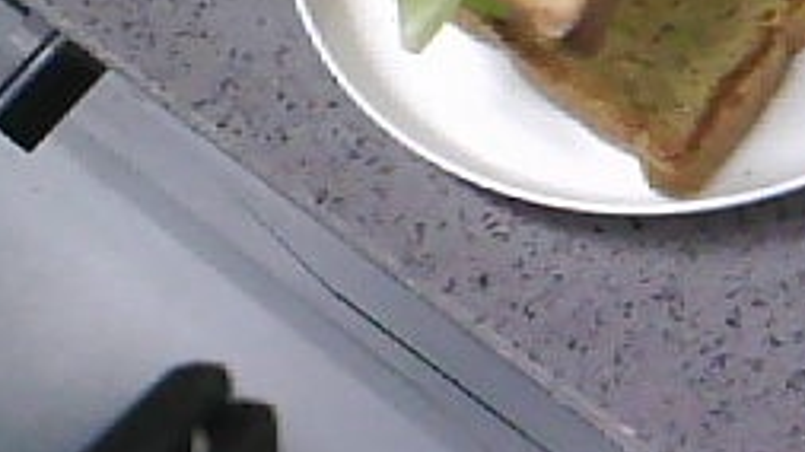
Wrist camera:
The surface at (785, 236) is 0 mm above the table.
